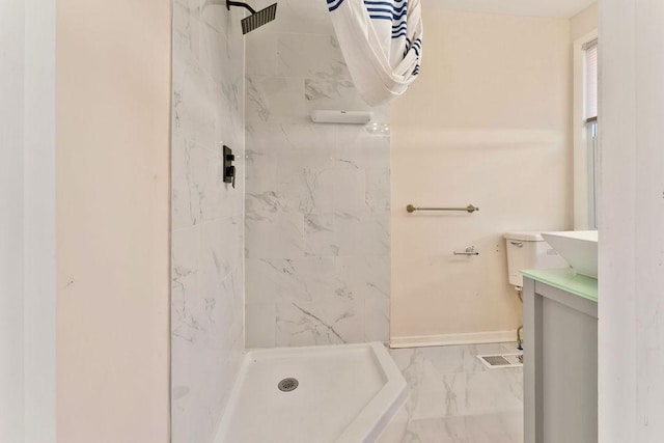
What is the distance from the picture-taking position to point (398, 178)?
212 centimetres

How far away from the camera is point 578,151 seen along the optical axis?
2.26m

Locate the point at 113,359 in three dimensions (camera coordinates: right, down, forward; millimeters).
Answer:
(-391, 247, 527)

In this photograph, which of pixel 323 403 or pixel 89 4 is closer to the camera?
pixel 89 4

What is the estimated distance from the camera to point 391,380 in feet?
5.00

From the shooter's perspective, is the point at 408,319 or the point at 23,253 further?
the point at 408,319

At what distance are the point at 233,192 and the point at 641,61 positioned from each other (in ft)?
5.15

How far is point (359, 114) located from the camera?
188cm

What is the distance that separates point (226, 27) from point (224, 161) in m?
0.68

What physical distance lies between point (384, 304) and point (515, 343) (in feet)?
3.49

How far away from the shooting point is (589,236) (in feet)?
3.07

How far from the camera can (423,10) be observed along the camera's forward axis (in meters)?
2.14

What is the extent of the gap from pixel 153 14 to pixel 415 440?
1.82 metres

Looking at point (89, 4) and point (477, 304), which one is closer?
point (89, 4)

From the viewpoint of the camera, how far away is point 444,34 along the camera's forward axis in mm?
2162

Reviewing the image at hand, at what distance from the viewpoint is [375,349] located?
6.18 feet

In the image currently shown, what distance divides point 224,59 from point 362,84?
2.19 feet

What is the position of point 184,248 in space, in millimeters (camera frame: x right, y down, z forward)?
(-436, 80, 868)

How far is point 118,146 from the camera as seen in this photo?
1.80 feet

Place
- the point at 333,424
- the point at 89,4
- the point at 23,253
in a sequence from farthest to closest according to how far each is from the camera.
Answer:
the point at 333,424 > the point at 89,4 > the point at 23,253

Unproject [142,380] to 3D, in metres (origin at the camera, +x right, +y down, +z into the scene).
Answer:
(-0.41, 0.34, 0.63)

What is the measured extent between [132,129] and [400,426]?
1628mm

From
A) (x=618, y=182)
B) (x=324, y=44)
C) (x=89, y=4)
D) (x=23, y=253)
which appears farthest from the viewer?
(x=324, y=44)
